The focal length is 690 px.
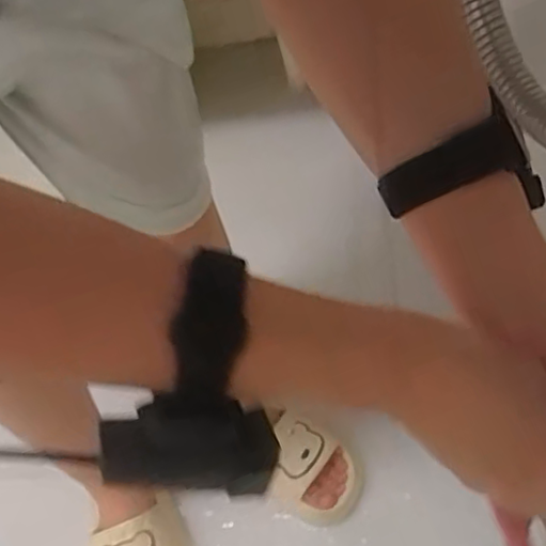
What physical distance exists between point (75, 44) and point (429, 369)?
12.39 inches

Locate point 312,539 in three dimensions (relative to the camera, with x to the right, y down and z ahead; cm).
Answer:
(4.7, 32.1, 79.8)

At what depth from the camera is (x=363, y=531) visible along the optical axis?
0.789 metres

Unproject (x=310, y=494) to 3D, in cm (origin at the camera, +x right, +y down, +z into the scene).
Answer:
(4.4, 26.3, 79.3)

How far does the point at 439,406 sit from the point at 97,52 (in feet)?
1.064

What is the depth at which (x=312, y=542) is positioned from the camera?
0.796m

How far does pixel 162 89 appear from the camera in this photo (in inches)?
20.57

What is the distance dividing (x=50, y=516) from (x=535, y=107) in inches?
46.61

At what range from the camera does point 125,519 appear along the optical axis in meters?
0.827

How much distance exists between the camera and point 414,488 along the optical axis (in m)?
0.798

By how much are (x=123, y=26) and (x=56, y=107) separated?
0.069 metres

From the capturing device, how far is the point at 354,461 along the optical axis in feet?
2.692

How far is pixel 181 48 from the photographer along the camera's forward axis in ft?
1.741

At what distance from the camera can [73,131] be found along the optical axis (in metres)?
0.505

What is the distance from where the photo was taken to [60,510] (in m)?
1.220

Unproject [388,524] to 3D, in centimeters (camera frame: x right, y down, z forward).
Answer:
(13.7, 30.1, 78.4)

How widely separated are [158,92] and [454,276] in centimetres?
27.6

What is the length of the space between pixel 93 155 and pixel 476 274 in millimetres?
296
